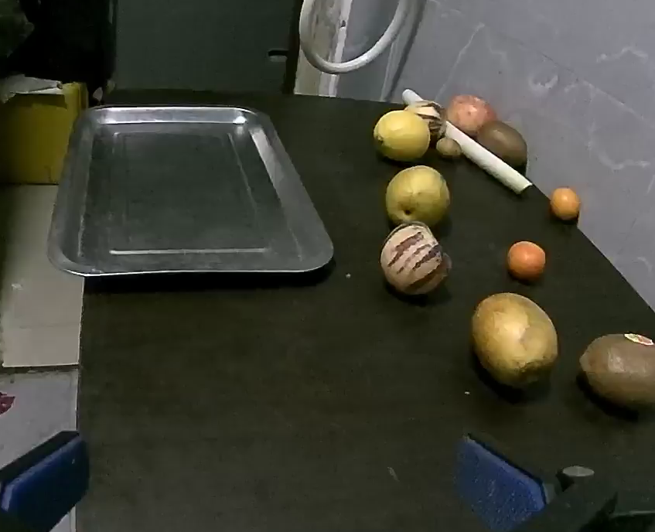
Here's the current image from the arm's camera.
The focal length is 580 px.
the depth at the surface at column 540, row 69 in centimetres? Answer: 61.9 centimetres
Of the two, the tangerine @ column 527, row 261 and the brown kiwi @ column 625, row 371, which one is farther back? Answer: The tangerine
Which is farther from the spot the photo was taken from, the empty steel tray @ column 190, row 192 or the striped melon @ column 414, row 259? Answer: The empty steel tray
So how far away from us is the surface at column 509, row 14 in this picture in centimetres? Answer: 66.1 centimetres
